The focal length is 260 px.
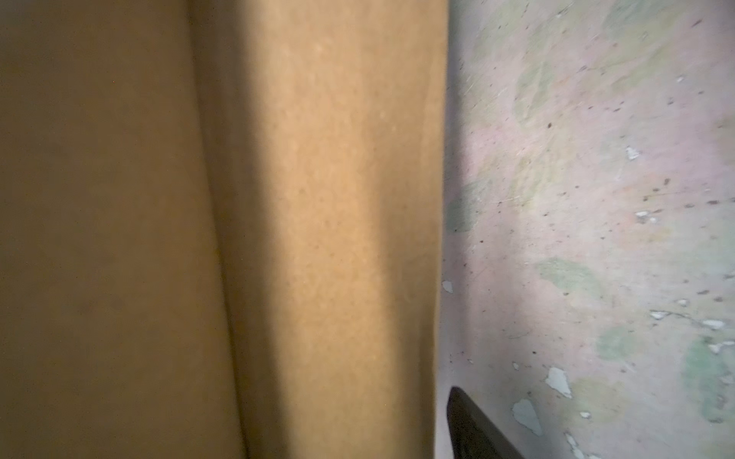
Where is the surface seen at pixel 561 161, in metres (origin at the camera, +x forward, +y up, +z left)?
(0.159, 0.051, -0.126)

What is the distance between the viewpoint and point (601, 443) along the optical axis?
14.7 cm

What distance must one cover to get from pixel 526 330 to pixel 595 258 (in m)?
0.060

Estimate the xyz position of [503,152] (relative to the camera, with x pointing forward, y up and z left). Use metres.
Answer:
(0.187, 0.067, -0.106)

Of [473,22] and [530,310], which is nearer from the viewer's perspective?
[530,310]

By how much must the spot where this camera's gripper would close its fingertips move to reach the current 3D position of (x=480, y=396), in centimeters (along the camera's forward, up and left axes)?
(11.4, -5.9, -10.1)

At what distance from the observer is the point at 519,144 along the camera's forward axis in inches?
7.00

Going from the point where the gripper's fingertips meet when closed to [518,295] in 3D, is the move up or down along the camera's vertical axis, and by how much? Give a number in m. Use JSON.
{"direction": "up", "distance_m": 0.021}

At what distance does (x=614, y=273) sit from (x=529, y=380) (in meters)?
0.084

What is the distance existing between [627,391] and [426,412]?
0.140 meters

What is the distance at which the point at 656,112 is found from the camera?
0.416ft

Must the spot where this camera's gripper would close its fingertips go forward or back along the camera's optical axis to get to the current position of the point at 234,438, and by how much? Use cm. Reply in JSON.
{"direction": "back", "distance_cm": 3.1}

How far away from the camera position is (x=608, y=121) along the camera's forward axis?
0.463ft

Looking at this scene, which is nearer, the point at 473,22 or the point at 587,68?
the point at 587,68

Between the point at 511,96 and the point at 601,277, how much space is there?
125 millimetres

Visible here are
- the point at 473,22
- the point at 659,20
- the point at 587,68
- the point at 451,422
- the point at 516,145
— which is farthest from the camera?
the point at 473,22

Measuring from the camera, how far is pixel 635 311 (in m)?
0.135

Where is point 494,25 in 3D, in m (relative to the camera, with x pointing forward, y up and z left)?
(0.189, 0.155, -0.101)

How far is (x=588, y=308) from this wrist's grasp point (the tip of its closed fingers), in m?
0.148

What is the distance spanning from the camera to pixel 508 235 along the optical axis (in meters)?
0.185

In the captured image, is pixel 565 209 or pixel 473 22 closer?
pixel 565 209

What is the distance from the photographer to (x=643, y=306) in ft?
0.433

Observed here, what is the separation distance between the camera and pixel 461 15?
0.210 meters

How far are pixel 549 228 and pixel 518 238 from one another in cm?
1.9

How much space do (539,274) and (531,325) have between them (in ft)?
0.109

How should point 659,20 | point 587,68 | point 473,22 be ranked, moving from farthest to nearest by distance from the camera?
point 473,22 > point 587,68 > point 659,20

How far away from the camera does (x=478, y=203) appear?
20.3cm
